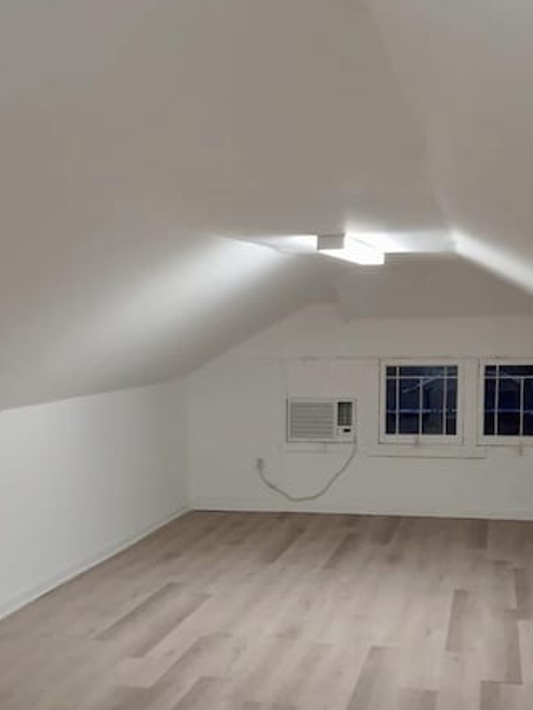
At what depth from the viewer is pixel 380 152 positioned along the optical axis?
2875mm

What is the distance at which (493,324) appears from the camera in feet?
26.9

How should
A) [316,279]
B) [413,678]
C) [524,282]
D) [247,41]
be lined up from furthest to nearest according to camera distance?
1. [316,279]
2. [524,282]
3. [413,678]
4. [247,41]

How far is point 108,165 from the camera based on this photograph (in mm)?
2835

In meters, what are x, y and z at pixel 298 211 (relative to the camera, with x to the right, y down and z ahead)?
(0.13, -0.55, 3.85)

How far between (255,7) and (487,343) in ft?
22.1

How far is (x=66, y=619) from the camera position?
540cm

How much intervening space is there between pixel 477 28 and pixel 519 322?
694 centimetres

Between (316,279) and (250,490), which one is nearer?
(316,279)

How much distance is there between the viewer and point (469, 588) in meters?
6.07

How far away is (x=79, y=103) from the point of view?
89.1 inches

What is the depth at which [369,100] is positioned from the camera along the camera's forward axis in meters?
2.35

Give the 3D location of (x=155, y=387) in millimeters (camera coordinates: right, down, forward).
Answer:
(-926, 275, 8105)

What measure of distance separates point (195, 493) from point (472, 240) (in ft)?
16.2

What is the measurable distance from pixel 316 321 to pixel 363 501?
1643 millimetres

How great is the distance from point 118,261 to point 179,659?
2.05m

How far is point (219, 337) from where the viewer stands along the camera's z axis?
25.1ft

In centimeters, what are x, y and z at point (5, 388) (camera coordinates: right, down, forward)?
(-133, 18, 496)

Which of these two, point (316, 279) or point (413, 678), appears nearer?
point (413, 678)

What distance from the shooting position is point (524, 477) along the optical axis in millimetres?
8187

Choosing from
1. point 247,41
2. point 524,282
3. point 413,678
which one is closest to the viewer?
point 247,41

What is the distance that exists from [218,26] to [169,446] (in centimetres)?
672
